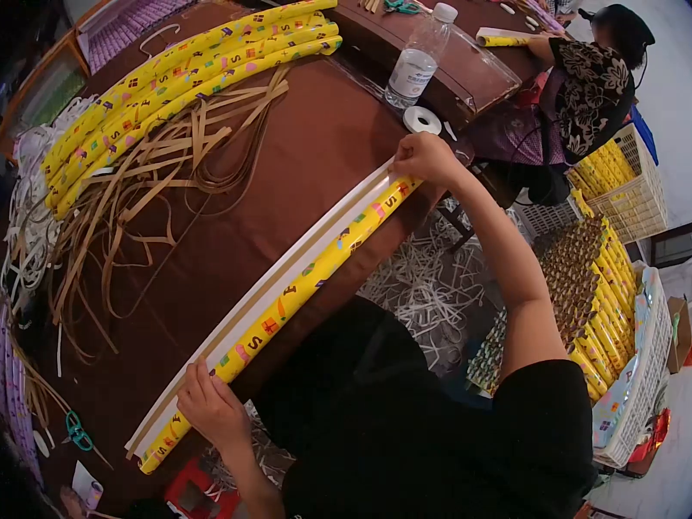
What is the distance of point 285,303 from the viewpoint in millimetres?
321

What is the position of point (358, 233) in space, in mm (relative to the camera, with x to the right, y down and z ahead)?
(16, -34, 351)

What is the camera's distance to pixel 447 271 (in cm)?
120.5

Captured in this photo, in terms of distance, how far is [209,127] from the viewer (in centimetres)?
38.8

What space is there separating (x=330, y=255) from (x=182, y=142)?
0.326 m

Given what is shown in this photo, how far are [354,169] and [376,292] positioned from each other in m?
0.812

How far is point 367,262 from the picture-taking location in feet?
1.236

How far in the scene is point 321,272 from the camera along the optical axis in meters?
0.334

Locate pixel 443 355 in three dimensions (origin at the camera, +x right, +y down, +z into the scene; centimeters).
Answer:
(45.7, 45.7, 114.5)

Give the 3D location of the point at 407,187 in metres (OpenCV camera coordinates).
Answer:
(0.088, -0.105, 0.370)

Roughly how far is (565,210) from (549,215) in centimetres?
10.7

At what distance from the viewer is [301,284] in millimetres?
328

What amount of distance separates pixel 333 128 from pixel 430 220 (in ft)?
2.993

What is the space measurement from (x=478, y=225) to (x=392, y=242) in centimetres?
12.8

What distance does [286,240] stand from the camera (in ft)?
1.188

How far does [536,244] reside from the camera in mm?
826

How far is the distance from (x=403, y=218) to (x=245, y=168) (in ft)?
0.833

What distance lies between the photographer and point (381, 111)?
1.368 ft
